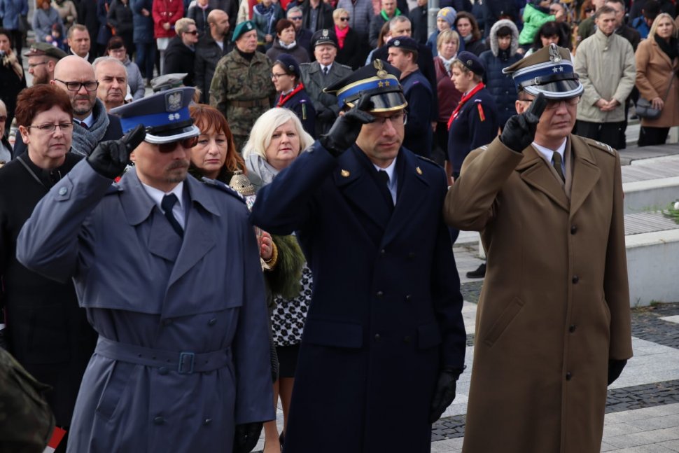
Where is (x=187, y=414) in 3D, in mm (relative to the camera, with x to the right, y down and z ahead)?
(-524, 648, 3746)

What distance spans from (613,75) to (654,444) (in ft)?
24.3

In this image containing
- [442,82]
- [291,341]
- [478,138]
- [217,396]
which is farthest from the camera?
[442,82]

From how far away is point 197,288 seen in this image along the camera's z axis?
3.75 metres

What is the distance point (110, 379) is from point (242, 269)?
0.60 m

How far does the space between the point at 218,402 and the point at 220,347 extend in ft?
0.62

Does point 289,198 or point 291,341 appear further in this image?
point 291,341

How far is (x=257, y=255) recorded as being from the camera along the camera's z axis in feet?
13.1

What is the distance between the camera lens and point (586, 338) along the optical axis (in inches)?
179

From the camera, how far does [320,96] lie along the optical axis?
1234 cm

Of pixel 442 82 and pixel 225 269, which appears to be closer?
pixel 225 269

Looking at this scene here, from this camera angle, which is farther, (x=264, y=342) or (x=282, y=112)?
(x=282, y=112)

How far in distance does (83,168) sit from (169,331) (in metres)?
0.62

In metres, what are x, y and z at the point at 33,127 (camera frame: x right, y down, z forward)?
(-1.39, -0.45, 4.94)

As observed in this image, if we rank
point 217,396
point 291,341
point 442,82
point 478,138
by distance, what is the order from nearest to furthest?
point 217,396 < point 291,341 < point 478,138 < point 442,82

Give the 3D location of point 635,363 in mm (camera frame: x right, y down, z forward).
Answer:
(2043, 941, 7508)

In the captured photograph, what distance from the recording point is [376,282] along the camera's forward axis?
13.8 ft

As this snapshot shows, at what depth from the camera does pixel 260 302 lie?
3.94 m

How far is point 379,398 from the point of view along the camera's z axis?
429 centimetres

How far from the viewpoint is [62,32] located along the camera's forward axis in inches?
824

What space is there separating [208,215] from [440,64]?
31.3 ft

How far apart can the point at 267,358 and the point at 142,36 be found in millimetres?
16614

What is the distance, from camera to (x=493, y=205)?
4496mm
